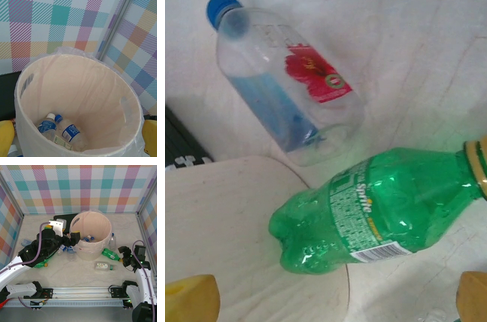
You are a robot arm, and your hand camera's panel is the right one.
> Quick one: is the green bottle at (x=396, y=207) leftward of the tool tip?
no
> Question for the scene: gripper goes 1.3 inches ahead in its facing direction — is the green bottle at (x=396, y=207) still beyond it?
yes
